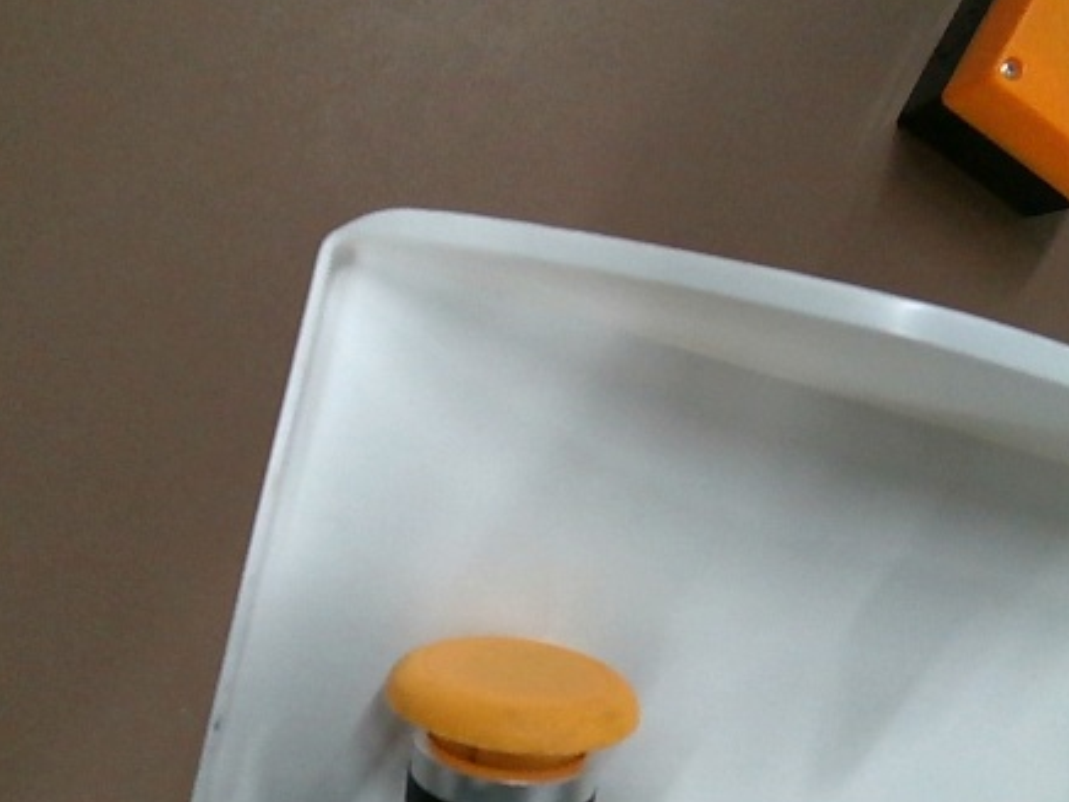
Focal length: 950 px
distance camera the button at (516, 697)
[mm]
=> 141mm.
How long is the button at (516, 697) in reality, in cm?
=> 3.8cm.
